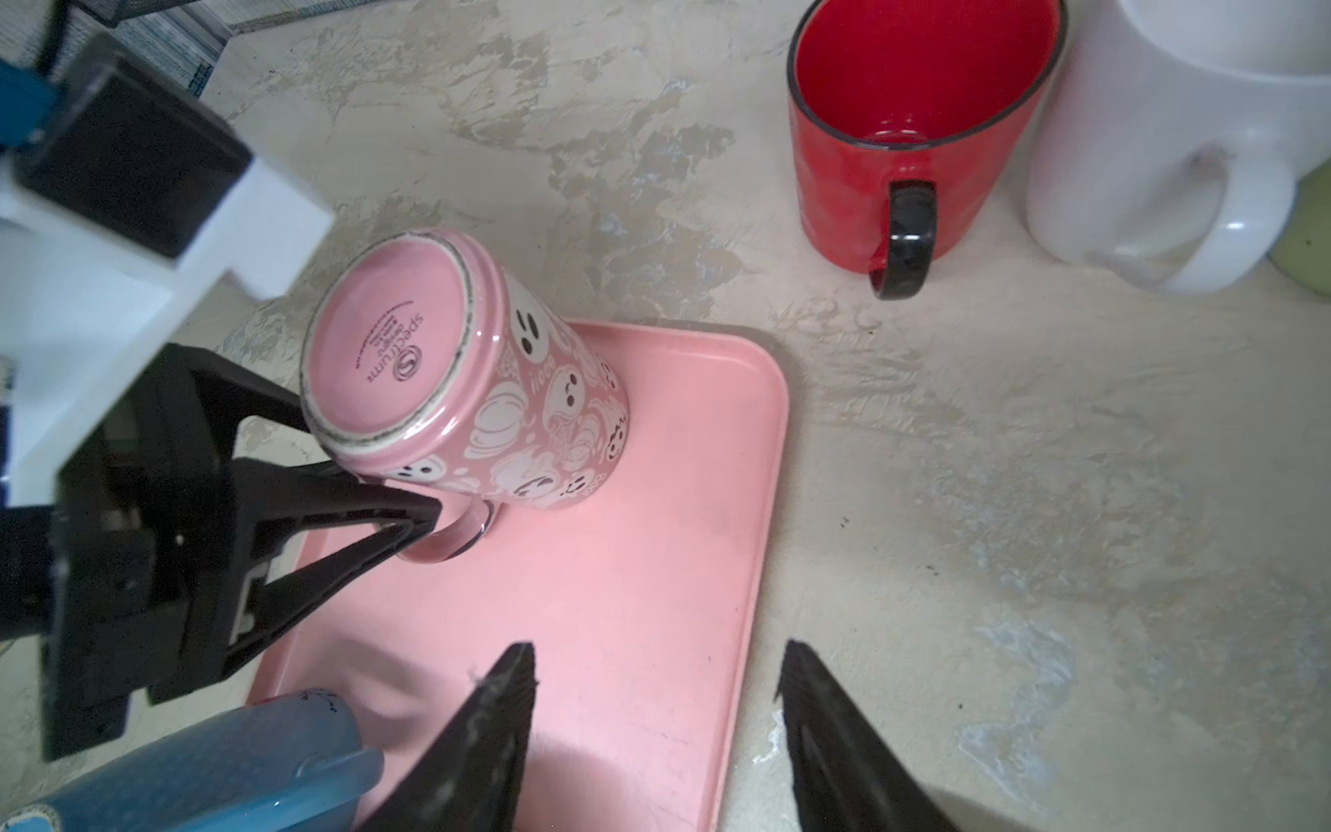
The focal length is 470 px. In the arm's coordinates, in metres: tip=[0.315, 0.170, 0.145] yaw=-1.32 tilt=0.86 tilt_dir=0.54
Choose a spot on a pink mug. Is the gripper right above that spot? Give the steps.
Pink mug: at (455, 391)
Where the gripper would land: (740, 631)
Error right in the picture ≈ -0.067 m
Error up in the picture ≈ 0.071 m
Picture right, in the arm's axes = (cos(yaw), sin(yaw)) = (cos(-1.32), sin(-1.32)) = (0.248, -0.969)
Picture up, in the arm's axes = (-sin(yaw), cos(yaw)) = (0.969, 0.248)
Move = error right × picture right + error up × picture up = -0.067 × (0.248, -0.969) + 0.071 × (0.969, 0.248) = (0.052, 0.083) m
Target = tip + move = (0.315, 0.170) + (0.052, 0.083) = (0.367, 0.253) m
Distance to move = √(0.052² + 0.083²) = 0.098 m
Lined up (within 0.02 m)? 0.098 ≥ 0.02, so no
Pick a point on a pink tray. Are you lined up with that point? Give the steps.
Pink tray: at (621, 579)
Where the gripper would land: (740, 631)
Error right in the picture ≈ -0.058 m
Error up in the picture ≈ 0.021 m
Picture right, in the arm's axes = (cos(yaw), sin(yaw)) = (cos(-1.32), sin(-1.32)) = (0.248, -0.969)
Picture up, in the arm's axes = (-sin(yaw), cos(yaw)) = (0.969, 0.248)
Move = error right × picture right + error up × picture up = -0.058 × (0.248, -0.969) + 0.021 × (0.969, 0.248) = (0.006, 0.061) m
Target = tip + move = (0.315, 0.170) + (0.006, 0.061) = (0.321, 0.231) m
Distance to move = √(0.006² + 0.061²) = 0.061 m
Lined up (within 0.02 m)? 0.061 ≥ 0.02, so no
